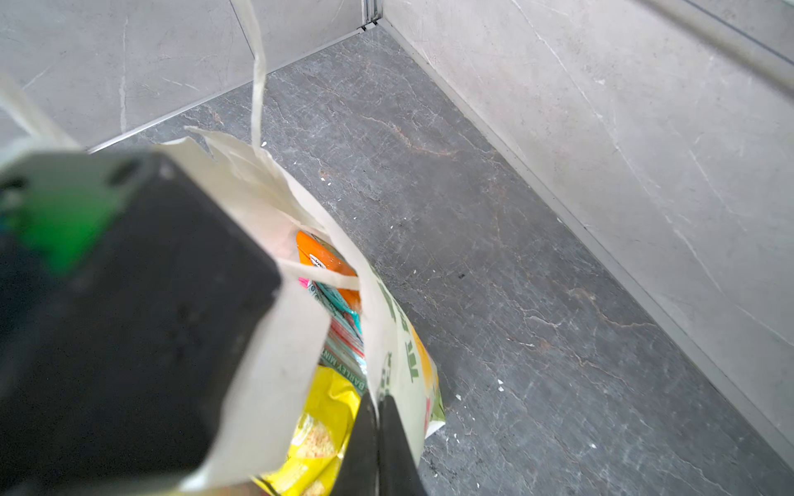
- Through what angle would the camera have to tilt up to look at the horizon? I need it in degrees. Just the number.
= 68
